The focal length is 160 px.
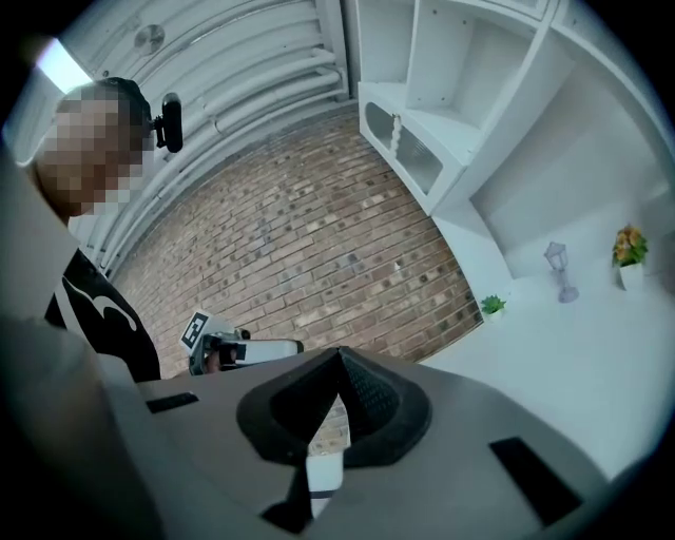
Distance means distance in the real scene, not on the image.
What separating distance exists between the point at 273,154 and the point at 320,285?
3.264 feet

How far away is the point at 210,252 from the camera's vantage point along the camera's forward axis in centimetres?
84.0

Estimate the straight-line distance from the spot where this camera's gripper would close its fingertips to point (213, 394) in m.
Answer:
0.08

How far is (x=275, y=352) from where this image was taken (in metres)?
0.15

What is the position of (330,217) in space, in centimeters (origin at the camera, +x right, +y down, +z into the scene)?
(-4.2, -25.5, 79.3)

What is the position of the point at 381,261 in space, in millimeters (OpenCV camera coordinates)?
(196, -31, 721)

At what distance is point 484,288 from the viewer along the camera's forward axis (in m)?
0.50

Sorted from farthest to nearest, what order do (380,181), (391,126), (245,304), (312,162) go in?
(312,162) > (380,181) > (245,304) > (391,126)

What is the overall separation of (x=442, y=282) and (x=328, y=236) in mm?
587

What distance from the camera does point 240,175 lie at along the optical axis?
0.95m

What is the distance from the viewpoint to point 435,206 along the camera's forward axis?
1.759 ft

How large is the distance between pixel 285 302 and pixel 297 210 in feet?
1.59

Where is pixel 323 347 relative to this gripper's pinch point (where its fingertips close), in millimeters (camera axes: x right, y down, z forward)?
(-63, 304, 561)

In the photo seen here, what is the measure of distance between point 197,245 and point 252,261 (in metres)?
0.51

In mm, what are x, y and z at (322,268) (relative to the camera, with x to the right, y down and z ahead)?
(-78, 3, 742)

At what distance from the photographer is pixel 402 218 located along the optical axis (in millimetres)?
752

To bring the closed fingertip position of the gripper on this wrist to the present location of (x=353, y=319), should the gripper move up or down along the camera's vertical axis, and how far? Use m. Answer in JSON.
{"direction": "down", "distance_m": 0.173}

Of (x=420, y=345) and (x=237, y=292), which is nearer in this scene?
(x=420, y=345)

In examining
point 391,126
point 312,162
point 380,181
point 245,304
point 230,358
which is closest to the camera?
point 230,358

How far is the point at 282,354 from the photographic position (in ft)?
0.49

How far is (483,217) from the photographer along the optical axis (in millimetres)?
566

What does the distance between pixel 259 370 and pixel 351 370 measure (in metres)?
0.05

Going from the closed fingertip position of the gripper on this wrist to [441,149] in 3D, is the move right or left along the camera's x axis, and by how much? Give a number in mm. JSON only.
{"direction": "right", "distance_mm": 315}

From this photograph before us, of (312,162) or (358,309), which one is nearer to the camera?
(358,309)

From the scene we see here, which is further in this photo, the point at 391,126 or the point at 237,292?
the point at 237,292

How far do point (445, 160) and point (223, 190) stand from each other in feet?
4.32

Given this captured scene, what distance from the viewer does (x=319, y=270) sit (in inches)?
29.22
